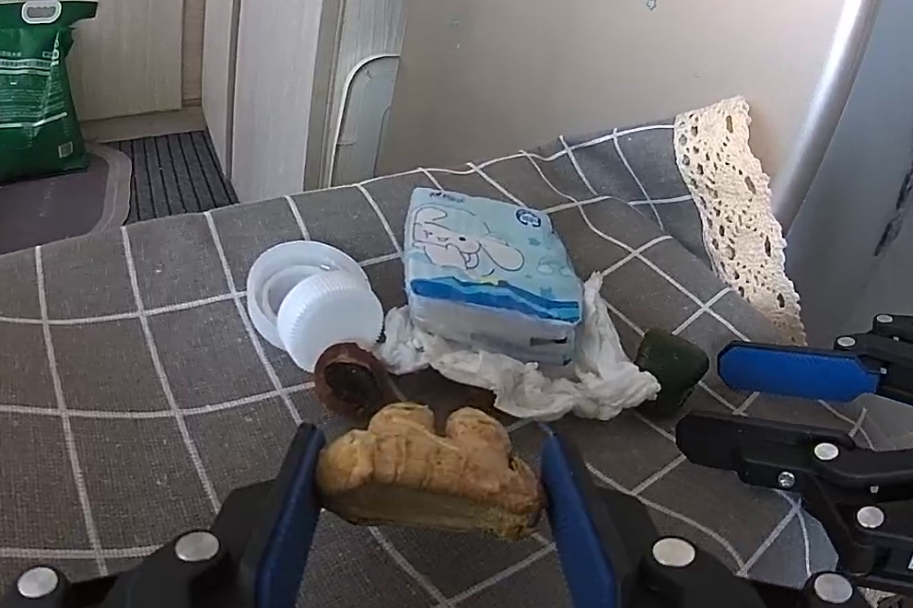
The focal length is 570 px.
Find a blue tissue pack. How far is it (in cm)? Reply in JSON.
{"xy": [491, 279], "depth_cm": 17.3}
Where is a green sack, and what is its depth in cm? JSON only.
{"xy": [35, 137], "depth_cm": 98.6}
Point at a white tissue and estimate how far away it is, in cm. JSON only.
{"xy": [603, 383], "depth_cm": 16.6}
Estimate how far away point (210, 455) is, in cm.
13.4
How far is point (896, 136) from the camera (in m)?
0.293
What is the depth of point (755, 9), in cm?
21.4
